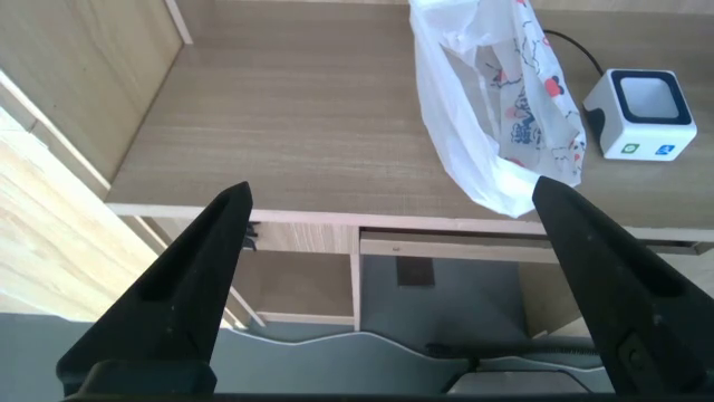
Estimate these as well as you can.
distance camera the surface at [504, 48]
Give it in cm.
54.3 centimetres
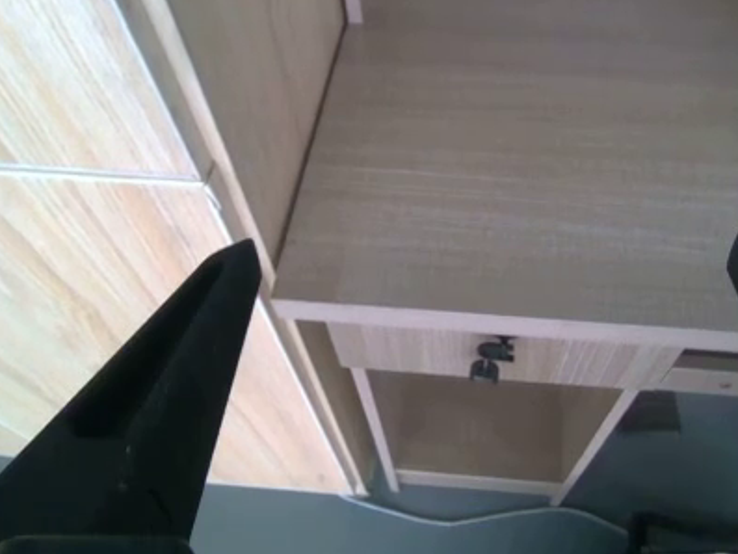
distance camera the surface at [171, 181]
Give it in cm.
36.6 centimetres
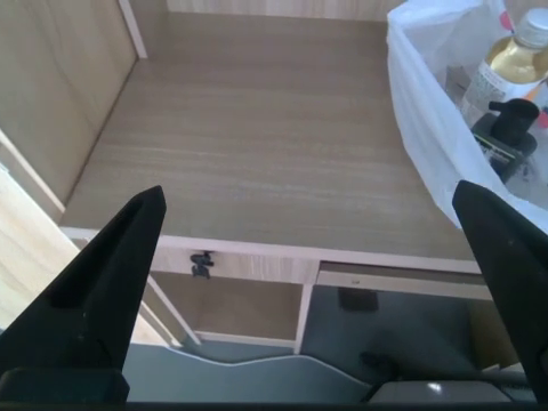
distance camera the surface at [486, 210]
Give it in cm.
11.1 centimetres
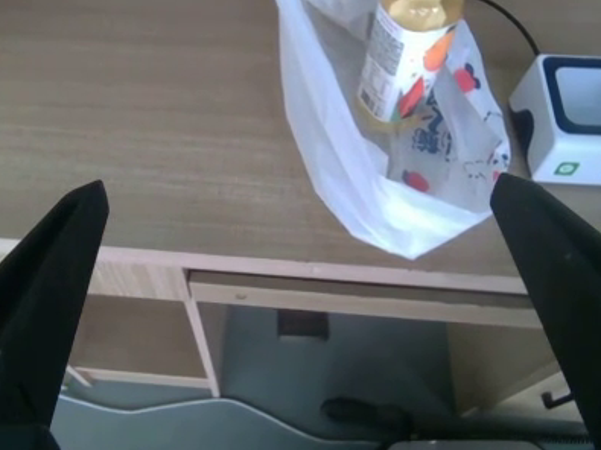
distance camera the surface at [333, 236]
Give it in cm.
44.1 centimetres
